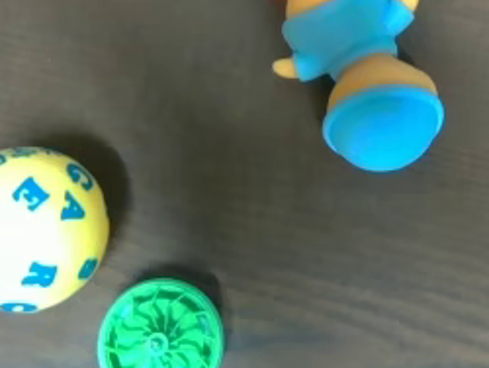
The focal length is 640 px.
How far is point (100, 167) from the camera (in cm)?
30.5
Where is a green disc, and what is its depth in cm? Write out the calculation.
Position in the image: (161, 345)
Edges: (98, 344), (223, 344)
Size in the image = 223 - 98 = 125 px
Physical size ≈ 5.1 cm
Depth = focal length × physical size / size in the image = 640 × 5.1 / 125 = 26.1 cm
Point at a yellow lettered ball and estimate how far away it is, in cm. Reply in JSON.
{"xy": [24, 228], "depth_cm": 23.4}
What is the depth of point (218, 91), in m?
0.320
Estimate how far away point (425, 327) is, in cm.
29.4
